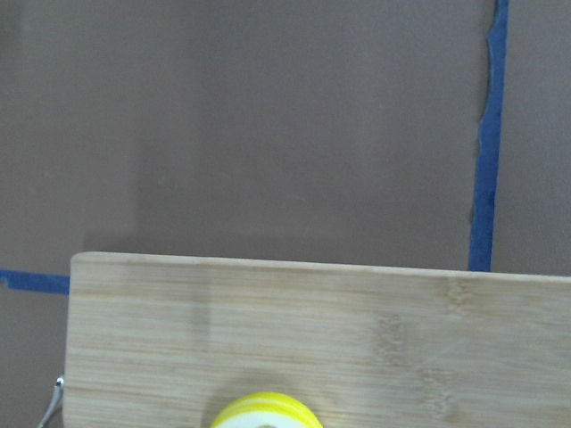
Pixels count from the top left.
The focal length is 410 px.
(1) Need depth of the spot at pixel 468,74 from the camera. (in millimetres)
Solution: 209
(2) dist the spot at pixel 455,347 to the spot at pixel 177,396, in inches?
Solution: 5.0
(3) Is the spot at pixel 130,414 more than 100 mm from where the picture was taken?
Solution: yes
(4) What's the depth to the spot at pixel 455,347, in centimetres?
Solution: 17.5
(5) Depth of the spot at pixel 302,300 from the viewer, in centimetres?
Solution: 18.4
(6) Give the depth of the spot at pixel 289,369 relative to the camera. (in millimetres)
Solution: 184
